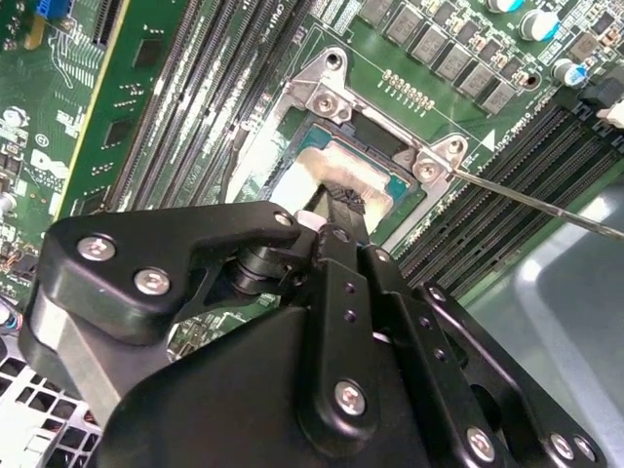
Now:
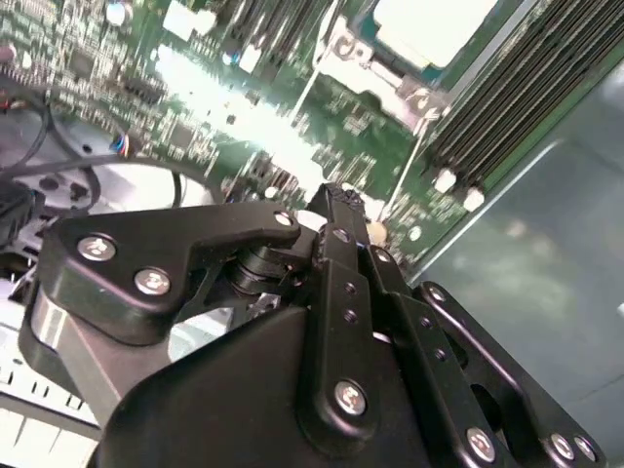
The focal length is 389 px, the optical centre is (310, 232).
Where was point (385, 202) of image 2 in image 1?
hidden
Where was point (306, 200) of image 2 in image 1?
hidden
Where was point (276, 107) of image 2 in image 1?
hidden
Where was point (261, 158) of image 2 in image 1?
hidden
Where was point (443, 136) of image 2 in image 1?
hidden
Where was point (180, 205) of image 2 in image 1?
hidden
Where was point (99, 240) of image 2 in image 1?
on the gripper
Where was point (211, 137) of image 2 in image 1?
hidden
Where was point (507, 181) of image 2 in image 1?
hidden
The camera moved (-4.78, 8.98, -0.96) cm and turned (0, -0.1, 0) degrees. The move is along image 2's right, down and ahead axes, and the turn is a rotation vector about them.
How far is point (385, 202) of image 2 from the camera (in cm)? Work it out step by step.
Same point in image 1: hidden, so can't triangulate
Depth by eye ~ 22.9 cm
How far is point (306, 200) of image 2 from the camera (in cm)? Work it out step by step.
Same point in image 1: hidden, so can't triangulate
Depth by eye ~ 23.1 cm
